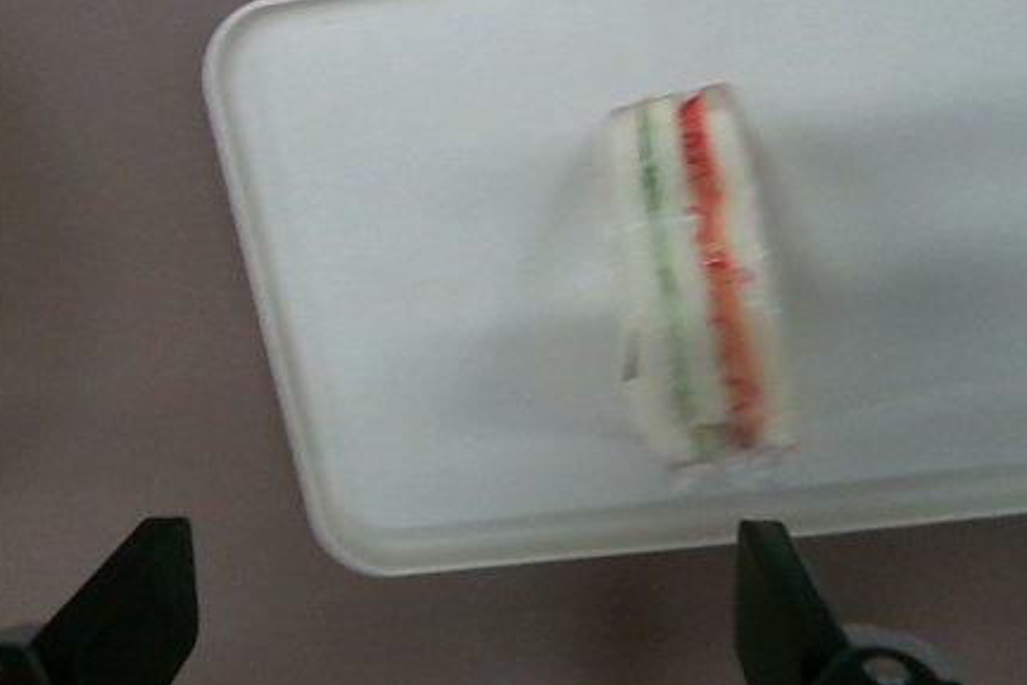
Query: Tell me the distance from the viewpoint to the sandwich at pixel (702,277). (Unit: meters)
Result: 0.329
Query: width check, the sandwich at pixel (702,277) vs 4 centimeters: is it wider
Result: Yes
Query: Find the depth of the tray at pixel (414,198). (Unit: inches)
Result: 15.4
